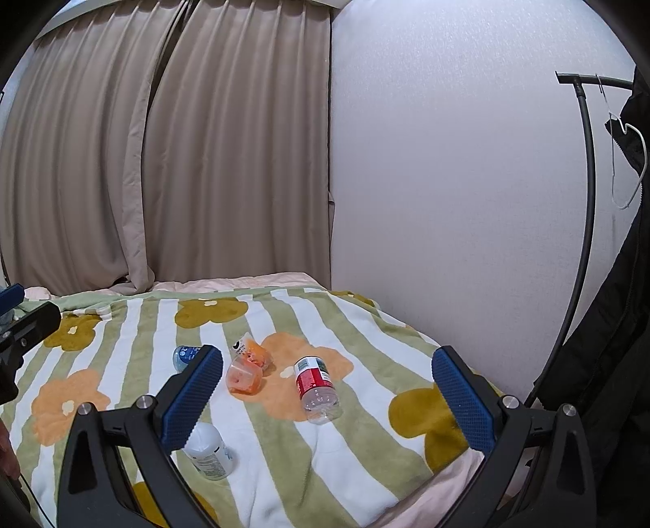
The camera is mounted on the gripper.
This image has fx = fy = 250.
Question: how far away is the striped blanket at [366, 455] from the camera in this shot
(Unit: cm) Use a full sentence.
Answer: The depth of the striped blanket at [366, 455] is 28.3 centimetres.

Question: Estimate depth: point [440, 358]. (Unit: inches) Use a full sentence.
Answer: The distance between the lens and point [440, 358] is 3.8 inches.

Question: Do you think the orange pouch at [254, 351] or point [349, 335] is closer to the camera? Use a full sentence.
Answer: Of the orange pouch at [254, 351] and point [349, 335], the lower depth value goes to the orange pouch at [254, 351].

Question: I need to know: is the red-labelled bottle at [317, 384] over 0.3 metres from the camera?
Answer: yes

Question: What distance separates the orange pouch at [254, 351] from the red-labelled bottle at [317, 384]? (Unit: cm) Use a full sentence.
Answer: distance from the orange pouch at [254, 351] to the red-labelled bottle at [317, 384] is roughly 17.1 centimetres

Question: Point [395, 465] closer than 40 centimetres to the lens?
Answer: yes

